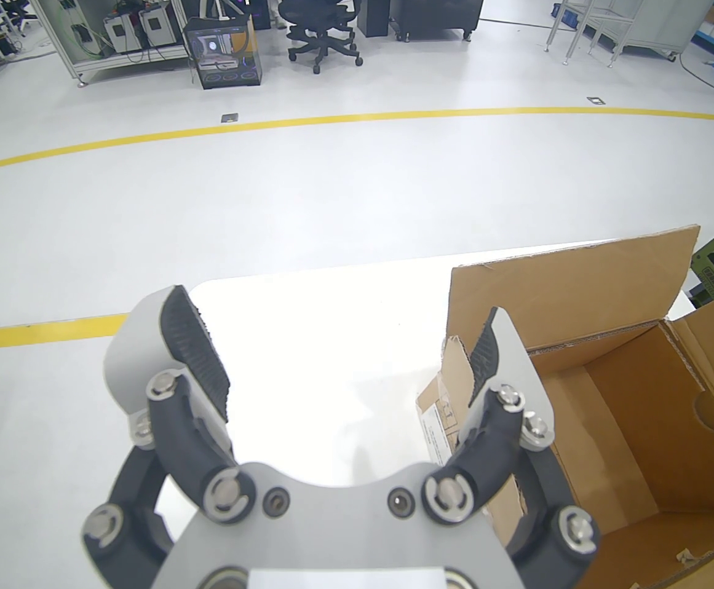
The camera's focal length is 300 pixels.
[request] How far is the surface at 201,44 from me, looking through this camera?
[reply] 205.3 cm.
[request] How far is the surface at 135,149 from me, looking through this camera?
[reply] 179.7 cm.
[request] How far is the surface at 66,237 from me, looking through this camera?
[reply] 139.1 cm.
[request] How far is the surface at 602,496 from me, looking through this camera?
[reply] 39.0 cm.
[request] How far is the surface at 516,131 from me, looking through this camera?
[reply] 203.1 cm.
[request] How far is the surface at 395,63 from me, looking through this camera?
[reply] 258.2 cm.
